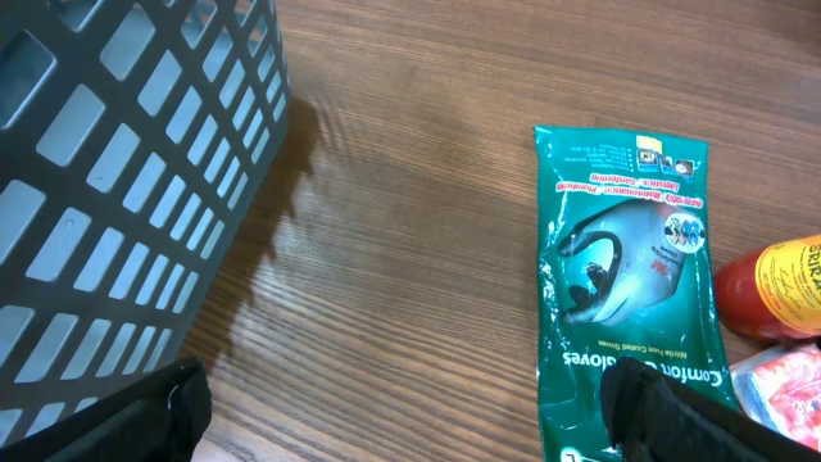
> gap between jaw tips and the teal packet?
A) 25.6 cm
B) 40.5 cm
A
